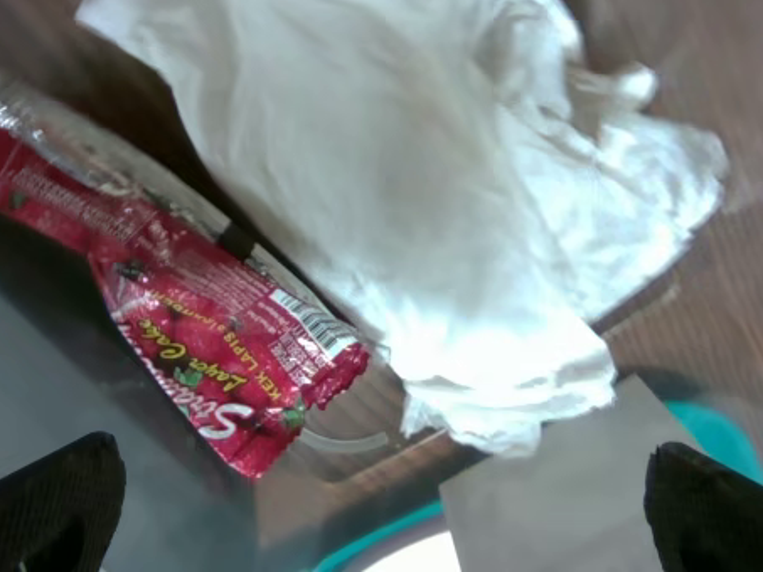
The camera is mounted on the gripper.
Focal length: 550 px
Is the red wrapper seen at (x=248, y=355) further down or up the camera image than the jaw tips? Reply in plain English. In the camera image, the red wrapper seen at (x=248, y=355) appears further up.
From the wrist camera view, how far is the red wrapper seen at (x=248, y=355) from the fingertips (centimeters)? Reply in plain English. The straight-line distance between the gripper tips and the red wrapper seen at (x=248, y=355) is 9.7cm.
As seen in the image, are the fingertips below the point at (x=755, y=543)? No.
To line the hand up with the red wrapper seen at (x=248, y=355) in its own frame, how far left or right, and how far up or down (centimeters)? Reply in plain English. To line the gripper up with the red wrapper seen at (x=248, y=355) in its own frame, it should move 4.5cm to the left and 3.3cm down.
